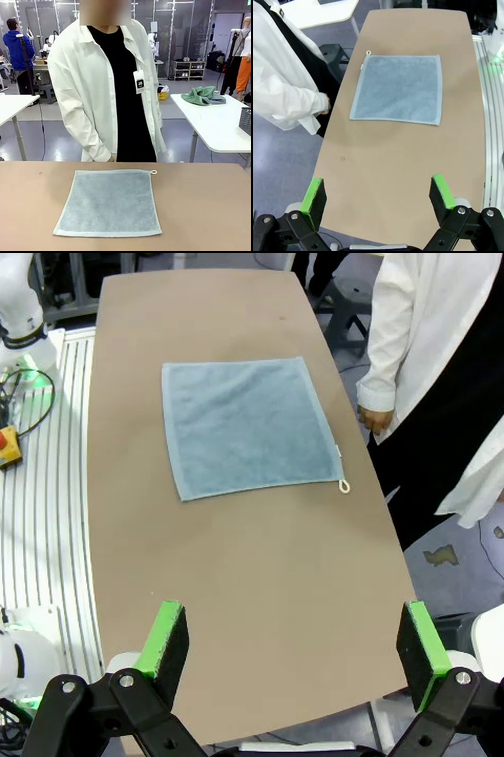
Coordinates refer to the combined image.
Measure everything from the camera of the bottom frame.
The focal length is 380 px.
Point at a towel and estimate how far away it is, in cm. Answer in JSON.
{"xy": [246, 424], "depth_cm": 78.5}
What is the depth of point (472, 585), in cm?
180.8
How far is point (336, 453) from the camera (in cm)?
80.8
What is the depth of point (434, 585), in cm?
175.7
